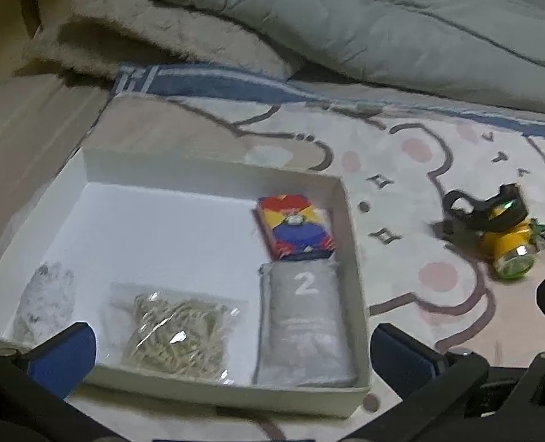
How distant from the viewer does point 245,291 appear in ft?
1.297

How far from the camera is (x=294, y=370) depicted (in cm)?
31.9

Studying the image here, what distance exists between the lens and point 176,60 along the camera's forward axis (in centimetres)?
69.1

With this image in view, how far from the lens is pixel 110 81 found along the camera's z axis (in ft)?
2.447

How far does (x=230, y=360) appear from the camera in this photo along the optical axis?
334 mm

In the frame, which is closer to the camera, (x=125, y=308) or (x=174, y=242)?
(x=125, y=308)

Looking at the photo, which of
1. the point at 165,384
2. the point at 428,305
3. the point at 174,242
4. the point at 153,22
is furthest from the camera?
the point at 153,22

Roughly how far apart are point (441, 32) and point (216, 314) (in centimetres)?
75.8

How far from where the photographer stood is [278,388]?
277mm

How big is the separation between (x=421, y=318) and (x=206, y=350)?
20.9 centimetres

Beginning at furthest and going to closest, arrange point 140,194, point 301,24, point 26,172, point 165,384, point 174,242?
point 301,24 > point 26,172 > point 140,194 > point 174,242 > point 165,384

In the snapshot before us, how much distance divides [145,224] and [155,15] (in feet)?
1.400

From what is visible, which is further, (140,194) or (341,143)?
(341,143)

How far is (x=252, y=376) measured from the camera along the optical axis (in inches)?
12.74

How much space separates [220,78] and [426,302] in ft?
1.598

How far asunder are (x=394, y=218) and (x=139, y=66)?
514 millimetres

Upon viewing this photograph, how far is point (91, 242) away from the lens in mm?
421

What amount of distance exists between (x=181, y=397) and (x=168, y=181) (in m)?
0.276

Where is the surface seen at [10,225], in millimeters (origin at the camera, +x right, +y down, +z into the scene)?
(-284, 4, 393)

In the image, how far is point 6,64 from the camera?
2.624 ft

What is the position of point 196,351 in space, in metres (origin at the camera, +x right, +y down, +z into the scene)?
(-0.057, 0.101, 0.308)

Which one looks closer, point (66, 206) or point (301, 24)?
point (66, 206)

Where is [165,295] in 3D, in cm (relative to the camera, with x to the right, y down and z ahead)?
(-8.9, 6.3, 34.2)
